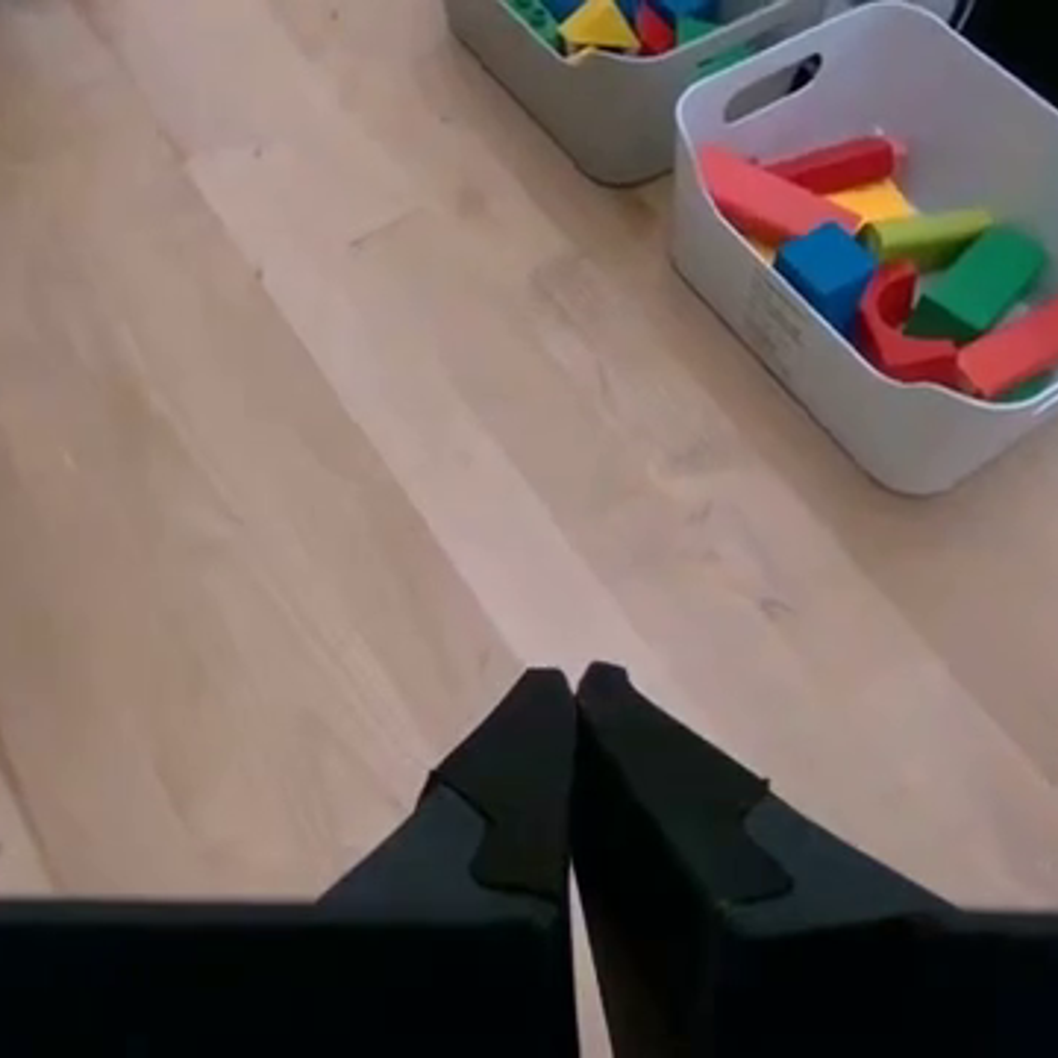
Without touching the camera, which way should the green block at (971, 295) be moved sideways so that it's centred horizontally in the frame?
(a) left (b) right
a
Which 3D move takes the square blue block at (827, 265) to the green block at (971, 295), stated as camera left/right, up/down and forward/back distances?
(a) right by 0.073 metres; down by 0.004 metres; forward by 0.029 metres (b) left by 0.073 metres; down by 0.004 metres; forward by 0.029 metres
a
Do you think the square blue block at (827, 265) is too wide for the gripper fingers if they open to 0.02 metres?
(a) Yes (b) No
a
